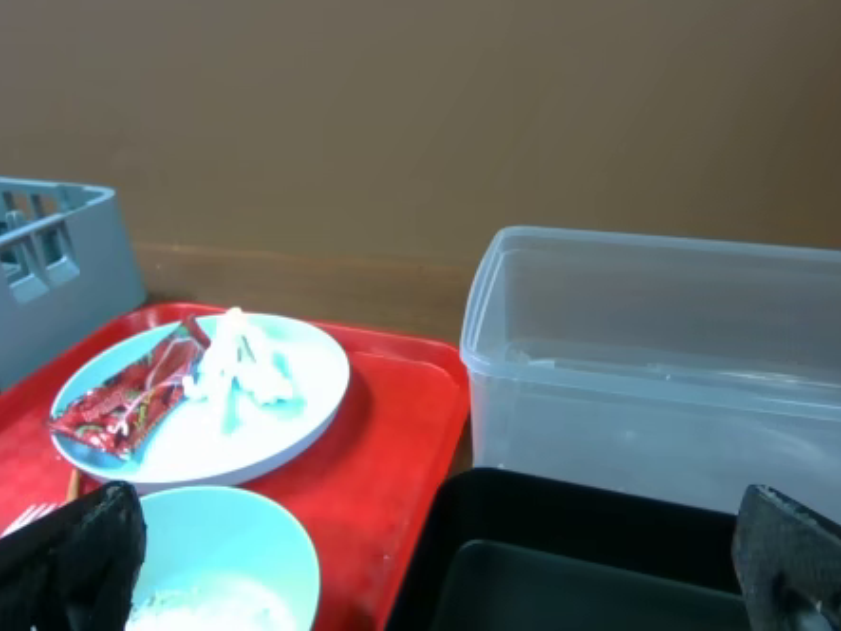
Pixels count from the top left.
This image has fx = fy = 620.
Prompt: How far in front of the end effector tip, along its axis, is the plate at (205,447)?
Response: Around 22.5 centimetres.

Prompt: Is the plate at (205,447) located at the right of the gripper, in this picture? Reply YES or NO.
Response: NO.

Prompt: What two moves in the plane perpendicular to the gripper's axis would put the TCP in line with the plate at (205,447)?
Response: Left: 14.2 centimetres, down: 17.0 centimetres.

